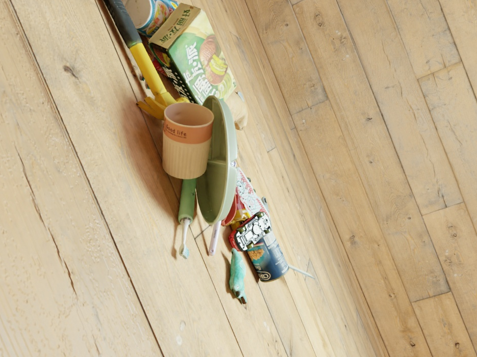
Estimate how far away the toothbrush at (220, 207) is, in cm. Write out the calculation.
Opposite edges: (214, 159), (212, 255)
True span across the view: about 18.4 cm
Apparent span = sqrt((214 - 212)^2 + (255 - 159)^2) = 96 px
Focal length: about 470 px
Distance = focal length * true span / apparent span = 470 * 18.4 / 96 = 90.1 cm
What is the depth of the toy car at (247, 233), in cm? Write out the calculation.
Opposite edges: (231, 247), (269, 217)
True span across the view: about 10.3 cm
Apparent span = sqrt((269 - 231)^2 + (247 - 217)^2) = 48 px
Distance = focal length * true span / apparent span = 470 * 10.3 / 48 = 100.9 cm
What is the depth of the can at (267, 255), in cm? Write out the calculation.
Opposite edges: (259, 240), (277, 279)
True span across the view: about 10.0 cm
Apparent span = sqrt((277 - 259)^2 + (279 - 240)^2) = 43 px
Distance = focal length * true span / apparent span = 470 * 10.0 / 43 = 109.3 cm
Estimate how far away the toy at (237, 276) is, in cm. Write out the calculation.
Opposite edges: (236, 250), (237, 298)
True span across the view: about 9.6 cm
Apparent span = sqrt((237 - 236)^2 + (298 - 250)^2) = 48 px
Distance = focal length * true span / apparent span = 470 * 9.6 / 48 = 94.0 cm
